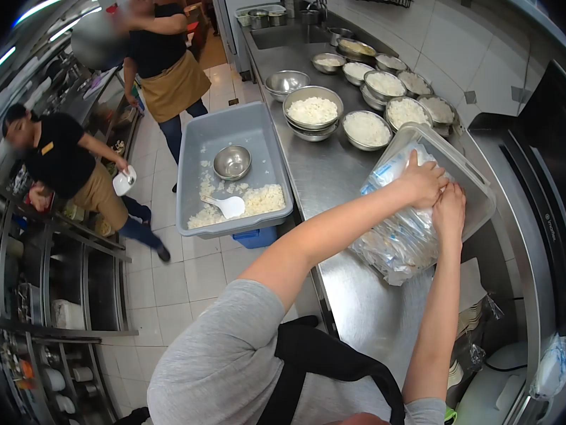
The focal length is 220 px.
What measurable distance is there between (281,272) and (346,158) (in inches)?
19.74

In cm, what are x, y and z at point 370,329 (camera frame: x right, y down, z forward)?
(21.5, 28.7, 45.1)

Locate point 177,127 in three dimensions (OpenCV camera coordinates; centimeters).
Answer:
(-71.9, -58.9, 128.5)

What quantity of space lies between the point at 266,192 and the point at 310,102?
0.365 metres

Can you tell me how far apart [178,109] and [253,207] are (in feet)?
3.229

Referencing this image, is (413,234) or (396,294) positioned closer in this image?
(413,234)

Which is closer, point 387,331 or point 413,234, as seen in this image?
point 413,234

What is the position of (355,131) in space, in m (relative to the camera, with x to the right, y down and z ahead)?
(0.228, -0.260, 0.632)

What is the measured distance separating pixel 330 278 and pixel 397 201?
282mm

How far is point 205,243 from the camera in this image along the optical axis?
4.701ft

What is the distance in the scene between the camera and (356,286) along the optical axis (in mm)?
501

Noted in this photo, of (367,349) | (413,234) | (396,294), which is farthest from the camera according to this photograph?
(396,294)

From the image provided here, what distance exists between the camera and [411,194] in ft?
1.022

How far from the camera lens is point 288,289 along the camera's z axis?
0.847ft

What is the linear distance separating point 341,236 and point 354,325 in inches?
11.79

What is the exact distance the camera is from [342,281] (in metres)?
0.511

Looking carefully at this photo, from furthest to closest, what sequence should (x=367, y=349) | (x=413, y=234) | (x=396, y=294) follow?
(x=396, y=294) > (x=367, y=349) > (x=413, y=234)

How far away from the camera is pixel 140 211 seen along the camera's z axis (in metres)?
1.442

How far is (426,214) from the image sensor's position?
0.328m

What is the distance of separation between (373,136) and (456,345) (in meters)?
0.709

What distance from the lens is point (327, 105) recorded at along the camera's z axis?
59.4 centimetres

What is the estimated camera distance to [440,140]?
26.6 cm
